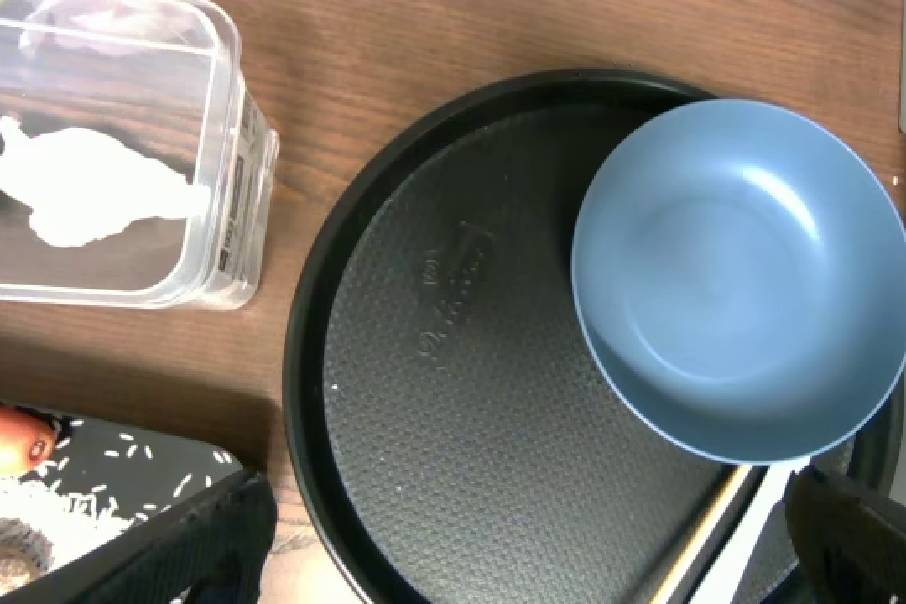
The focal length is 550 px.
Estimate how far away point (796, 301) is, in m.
0.34
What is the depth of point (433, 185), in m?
0.33
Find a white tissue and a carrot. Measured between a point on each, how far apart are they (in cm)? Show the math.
White tissue: at (89, 185), depth ≈ 27.4 cm
Carrot: at (22, 437), depth ≈ 25.7 cm
Offset in the image plane ≈ 12.5 cm
Depth offset = 27.4 − 25.7 = 1.7 cm
Total distance = √(offset in the image plane² + depth offset²) = √(12.5² + 1.7²) = 12.6 cm
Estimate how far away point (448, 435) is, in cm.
30.9
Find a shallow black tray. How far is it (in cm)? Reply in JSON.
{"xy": [470, 445], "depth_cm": 31.0}
